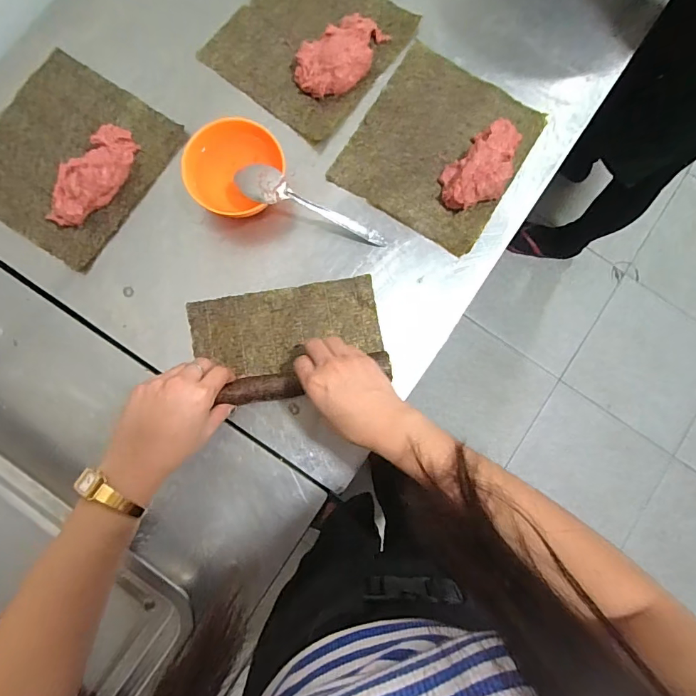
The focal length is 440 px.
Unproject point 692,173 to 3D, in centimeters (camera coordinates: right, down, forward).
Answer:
(110.9, -56.3, 141.9)

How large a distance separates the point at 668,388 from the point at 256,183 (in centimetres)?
139.5

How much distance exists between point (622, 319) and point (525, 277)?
318 mm

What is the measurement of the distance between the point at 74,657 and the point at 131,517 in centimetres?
9.0

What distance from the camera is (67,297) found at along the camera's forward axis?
0.480m

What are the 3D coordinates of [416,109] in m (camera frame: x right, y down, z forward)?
(0.082, -0.285, 0.526)

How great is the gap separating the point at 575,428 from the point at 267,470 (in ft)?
3.726

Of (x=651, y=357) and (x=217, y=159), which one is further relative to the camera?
(x=651, y=357)

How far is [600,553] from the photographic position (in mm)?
307

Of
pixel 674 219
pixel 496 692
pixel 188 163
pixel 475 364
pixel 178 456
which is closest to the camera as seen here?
pixel 496 692

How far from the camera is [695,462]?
128.9cm

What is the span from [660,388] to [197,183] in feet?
4.660

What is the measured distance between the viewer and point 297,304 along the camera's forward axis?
19.18 inches

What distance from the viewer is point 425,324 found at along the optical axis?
0.490 metres

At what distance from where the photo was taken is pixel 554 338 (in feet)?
4.328

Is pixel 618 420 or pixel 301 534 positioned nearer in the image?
pixel 301 534

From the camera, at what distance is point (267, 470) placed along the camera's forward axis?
46.6 cm

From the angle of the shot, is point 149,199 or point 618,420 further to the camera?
point 618,420

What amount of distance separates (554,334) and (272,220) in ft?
3.560

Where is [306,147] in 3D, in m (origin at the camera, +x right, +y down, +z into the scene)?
(-0.048, -0.233, 0.513)

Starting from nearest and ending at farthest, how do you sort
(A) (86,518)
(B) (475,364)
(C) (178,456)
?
(A) (86,518) → (C) (178,456) → (B) (475,364)

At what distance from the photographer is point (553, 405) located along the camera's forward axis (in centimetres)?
131.2

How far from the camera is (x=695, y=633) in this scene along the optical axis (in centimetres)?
25.7
